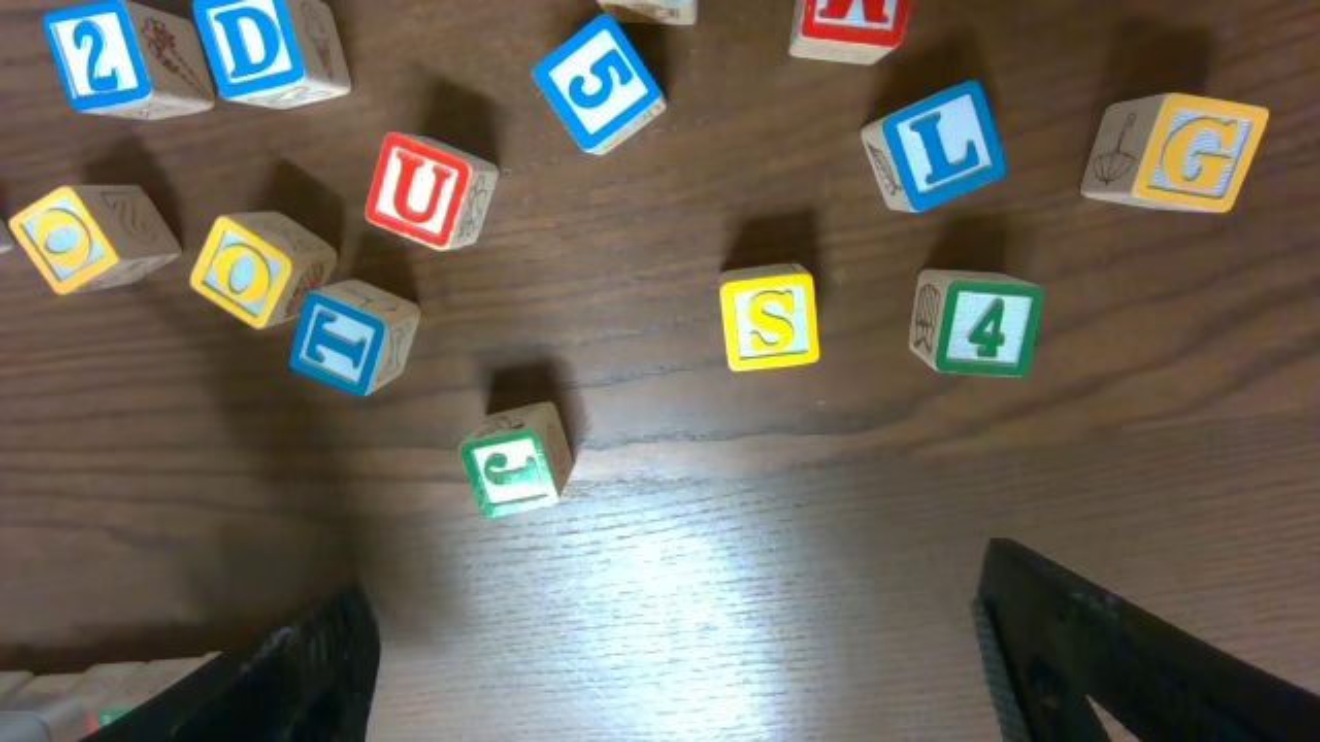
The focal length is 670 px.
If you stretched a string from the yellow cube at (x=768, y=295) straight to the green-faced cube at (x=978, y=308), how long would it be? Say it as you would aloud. Seven centimetres.
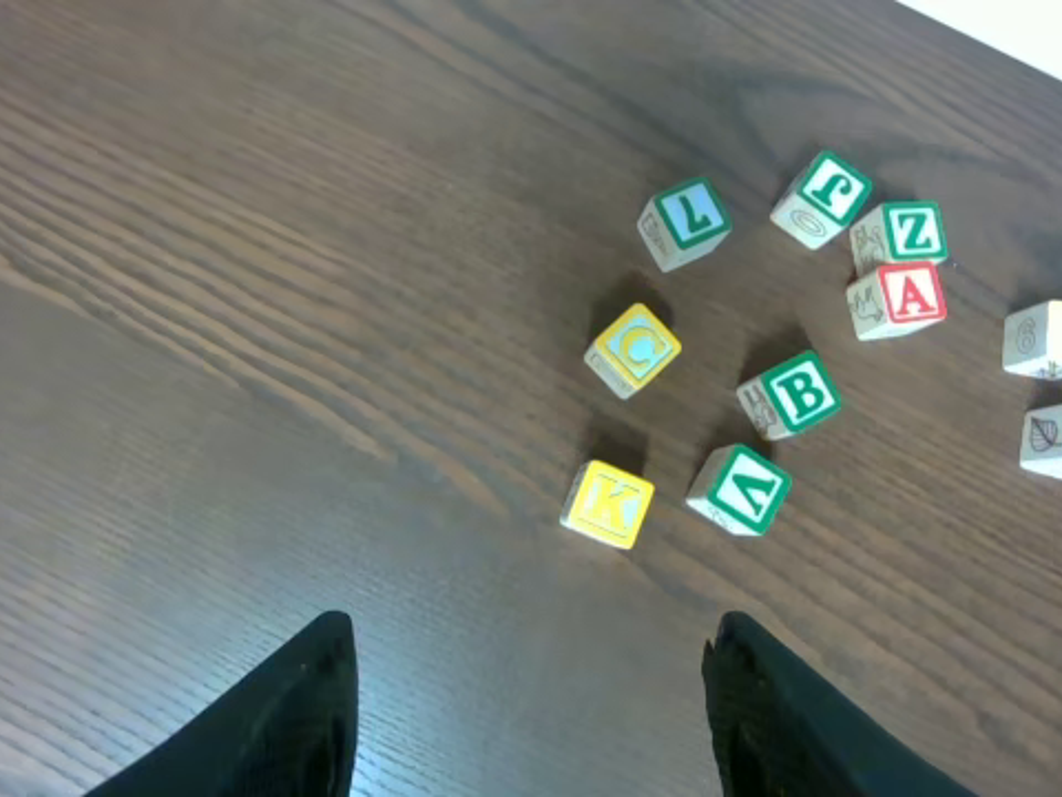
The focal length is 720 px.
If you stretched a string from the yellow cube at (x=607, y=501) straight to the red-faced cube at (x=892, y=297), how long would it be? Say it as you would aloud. Seventeen centimetres.
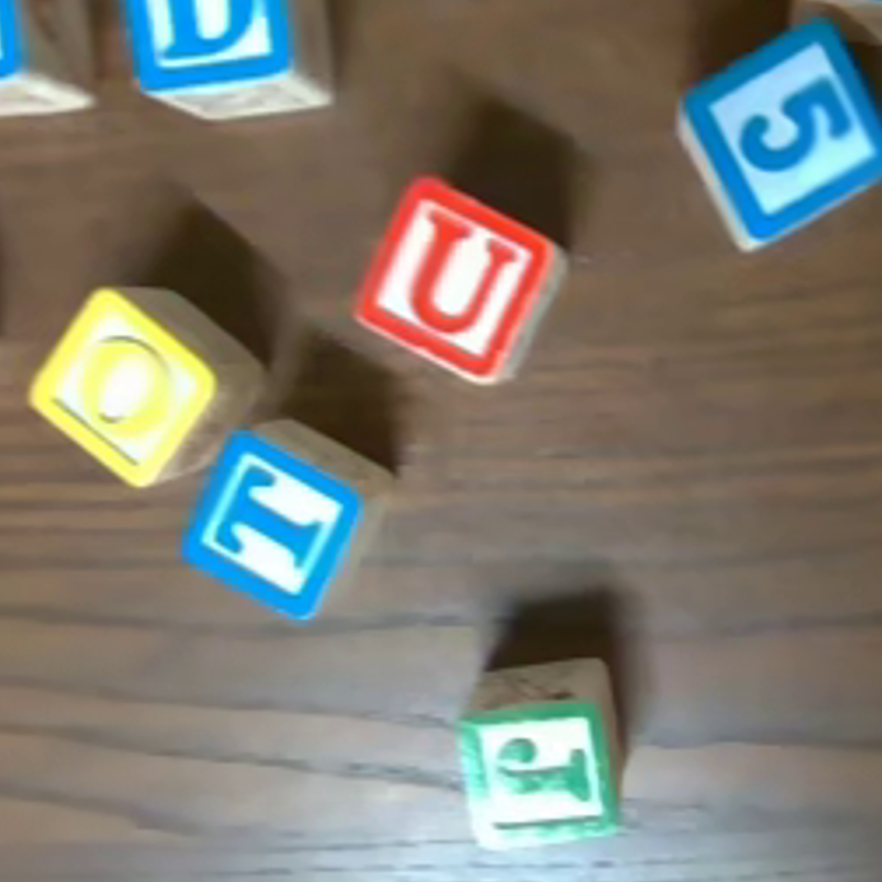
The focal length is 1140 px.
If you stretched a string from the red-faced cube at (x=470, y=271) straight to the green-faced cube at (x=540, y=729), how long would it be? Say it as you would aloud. Nine centimetres.
